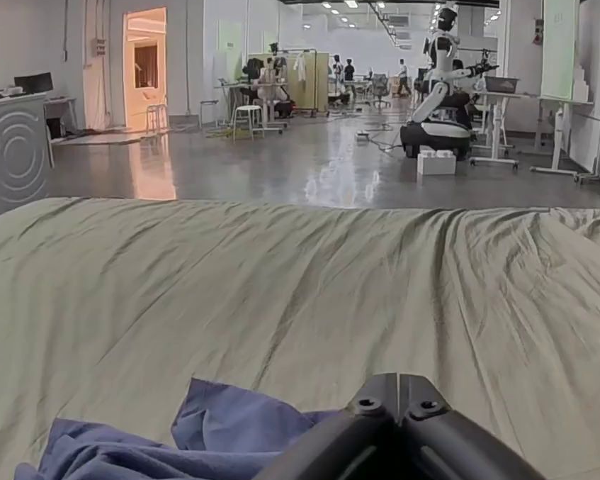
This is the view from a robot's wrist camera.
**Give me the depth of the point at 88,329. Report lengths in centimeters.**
Approximately 54.8 cm.

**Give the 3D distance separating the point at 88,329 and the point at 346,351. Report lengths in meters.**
Approximately 0.376 m.

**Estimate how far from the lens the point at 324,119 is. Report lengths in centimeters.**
Approximately 664.9 cm.

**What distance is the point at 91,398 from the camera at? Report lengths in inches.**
Approximately 16.5 in.

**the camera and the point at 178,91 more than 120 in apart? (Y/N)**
Y.

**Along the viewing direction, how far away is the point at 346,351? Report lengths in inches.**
Approximately 19.1 in.

